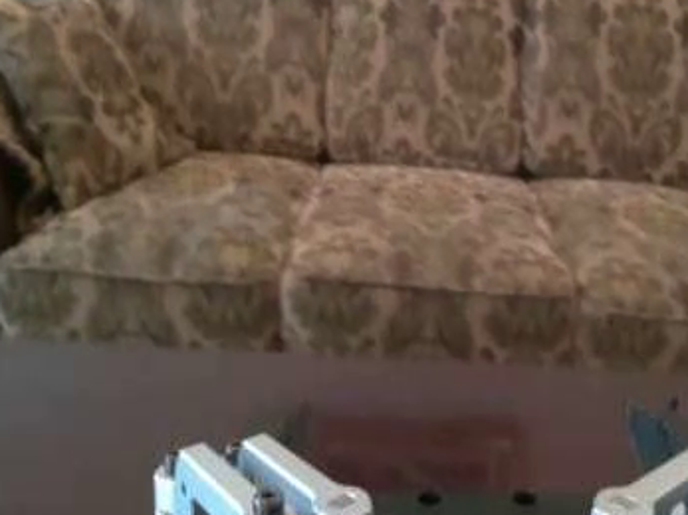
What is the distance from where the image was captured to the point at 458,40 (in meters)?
1.705

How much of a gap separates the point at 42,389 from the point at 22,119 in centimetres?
73.1

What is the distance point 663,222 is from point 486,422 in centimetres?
87.6

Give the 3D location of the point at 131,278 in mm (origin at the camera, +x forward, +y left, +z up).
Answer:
(1260, 388, -26)

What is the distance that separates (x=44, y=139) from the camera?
1.395 m

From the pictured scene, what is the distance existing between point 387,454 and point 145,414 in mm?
282

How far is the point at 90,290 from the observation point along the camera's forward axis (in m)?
1.268

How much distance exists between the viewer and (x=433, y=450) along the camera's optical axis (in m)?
0.722

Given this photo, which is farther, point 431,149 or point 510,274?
point 431,149

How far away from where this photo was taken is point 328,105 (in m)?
1.756

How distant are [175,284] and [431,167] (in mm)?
758

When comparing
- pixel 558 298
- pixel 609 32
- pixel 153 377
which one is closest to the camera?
pixel 153 377

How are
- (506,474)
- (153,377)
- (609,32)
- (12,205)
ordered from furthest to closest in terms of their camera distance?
(609,32) > (12,205) > (153,377) > (506,474)

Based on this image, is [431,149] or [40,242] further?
[431,149]

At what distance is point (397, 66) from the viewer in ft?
5.657

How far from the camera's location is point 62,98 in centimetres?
141.4

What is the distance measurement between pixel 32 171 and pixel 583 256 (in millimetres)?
1125

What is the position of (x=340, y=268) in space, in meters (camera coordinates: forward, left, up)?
(1.230, 0.004, -0.014)

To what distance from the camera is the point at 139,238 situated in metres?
1.299

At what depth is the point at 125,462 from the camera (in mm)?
710

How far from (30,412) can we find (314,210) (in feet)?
2.486

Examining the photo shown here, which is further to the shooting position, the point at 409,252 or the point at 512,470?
the point at 409,252

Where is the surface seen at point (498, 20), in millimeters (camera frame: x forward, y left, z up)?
(1696, -422, 485)
